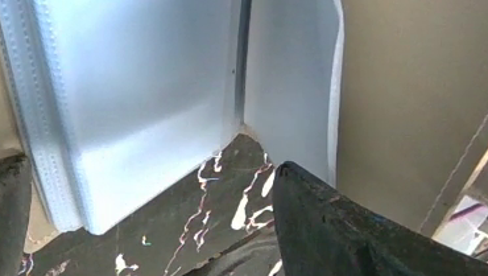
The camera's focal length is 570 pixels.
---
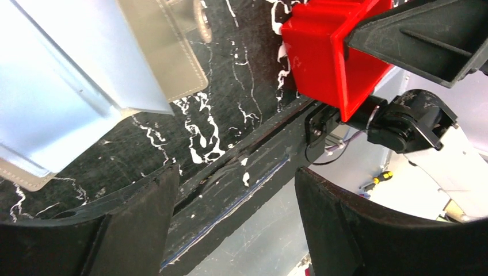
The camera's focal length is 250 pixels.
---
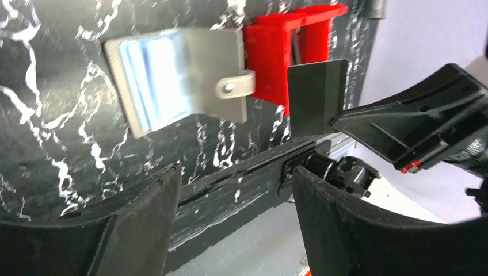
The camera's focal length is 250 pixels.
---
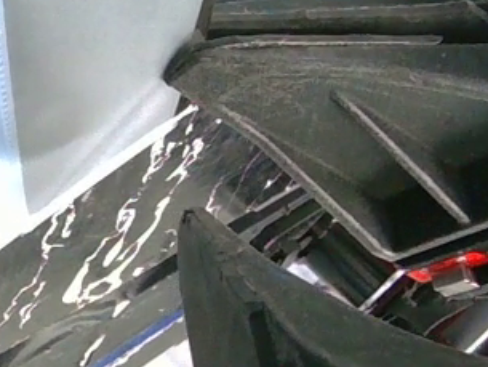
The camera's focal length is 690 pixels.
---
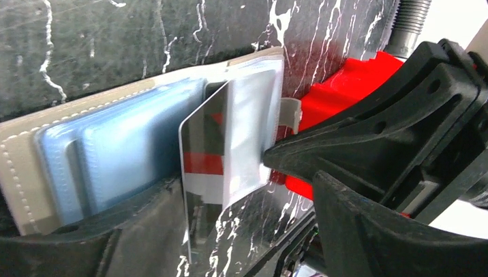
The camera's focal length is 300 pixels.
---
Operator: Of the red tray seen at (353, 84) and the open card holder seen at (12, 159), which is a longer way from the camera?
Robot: red tray
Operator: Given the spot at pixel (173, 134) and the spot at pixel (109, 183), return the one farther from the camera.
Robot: spot at pixel (173, 134)
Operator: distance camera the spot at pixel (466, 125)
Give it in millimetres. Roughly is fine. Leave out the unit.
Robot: 140
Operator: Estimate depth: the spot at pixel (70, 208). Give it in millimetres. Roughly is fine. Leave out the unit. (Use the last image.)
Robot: 100
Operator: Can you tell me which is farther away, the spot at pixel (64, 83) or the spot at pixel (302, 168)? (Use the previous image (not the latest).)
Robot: spot at pixel (302, 168)
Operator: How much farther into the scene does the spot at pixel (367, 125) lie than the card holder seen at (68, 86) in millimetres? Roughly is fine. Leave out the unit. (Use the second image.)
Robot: 224
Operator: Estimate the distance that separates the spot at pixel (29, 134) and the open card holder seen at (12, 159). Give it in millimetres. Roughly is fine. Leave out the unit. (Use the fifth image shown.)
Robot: 8
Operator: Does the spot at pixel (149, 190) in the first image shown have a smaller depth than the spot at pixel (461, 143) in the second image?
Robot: Yes
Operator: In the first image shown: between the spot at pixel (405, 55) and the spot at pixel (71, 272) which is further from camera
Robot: spot at pixel (71, 272)
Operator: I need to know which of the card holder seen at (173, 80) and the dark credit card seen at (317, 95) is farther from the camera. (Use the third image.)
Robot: card holder
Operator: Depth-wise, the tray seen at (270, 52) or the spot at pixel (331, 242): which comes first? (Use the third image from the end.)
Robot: spot at pixel (331, 242)
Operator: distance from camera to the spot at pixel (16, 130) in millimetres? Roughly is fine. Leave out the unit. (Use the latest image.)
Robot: 86
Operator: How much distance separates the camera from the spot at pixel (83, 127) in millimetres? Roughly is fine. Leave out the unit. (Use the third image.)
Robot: 242
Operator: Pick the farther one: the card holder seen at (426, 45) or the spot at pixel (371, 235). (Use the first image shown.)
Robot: card holder seen at (426, 45)
